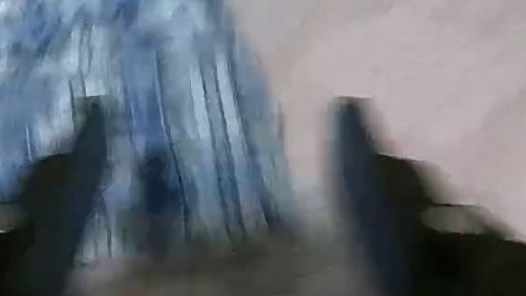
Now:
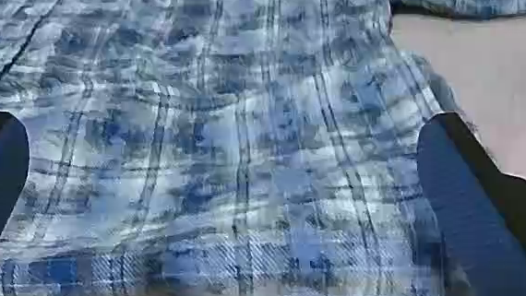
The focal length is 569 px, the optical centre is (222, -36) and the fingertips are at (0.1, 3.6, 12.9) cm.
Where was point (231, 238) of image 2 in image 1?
out of view
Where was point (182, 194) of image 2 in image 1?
out of view
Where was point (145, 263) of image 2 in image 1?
out of view
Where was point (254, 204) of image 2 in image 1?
out of view
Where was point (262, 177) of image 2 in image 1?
out of view
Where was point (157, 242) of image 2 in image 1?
out of view
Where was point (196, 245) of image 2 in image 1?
out of view
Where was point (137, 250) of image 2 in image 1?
out of view
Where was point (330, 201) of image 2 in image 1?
[47, 126]
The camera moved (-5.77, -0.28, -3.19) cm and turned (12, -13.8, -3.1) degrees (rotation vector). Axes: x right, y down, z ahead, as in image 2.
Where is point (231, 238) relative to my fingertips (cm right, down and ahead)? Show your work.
Match in image 1: out of view, so can't triangulate
Depth by eye ≈ 18.4 cm
Right of the camera ≈ 0.3 cm
Down from the camera ≈ 9.7 cm
Offset = (right, down, depth) - fingertips = (0.3, 9.7, 18.4) - (0.1, 3.6, 12.9) = (0.2, 6.1, 5.5) cm
Between the fingers? no
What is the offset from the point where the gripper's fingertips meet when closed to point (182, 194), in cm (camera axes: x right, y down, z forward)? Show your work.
Match in image 1: out of view, so can't triangulate
Depth by eye ≈ 23.2 cm
Right of the camera ≈ -1.7 cm
Down from the camera ≈ 10.0 cm
Offset = (right, down, depth) - fingertips = (-1.7, 10.0, 23.2) - (0.1, 3.6, 12.9) = (-1.8, 6.4, 10.3) cm
Between the fingers? no
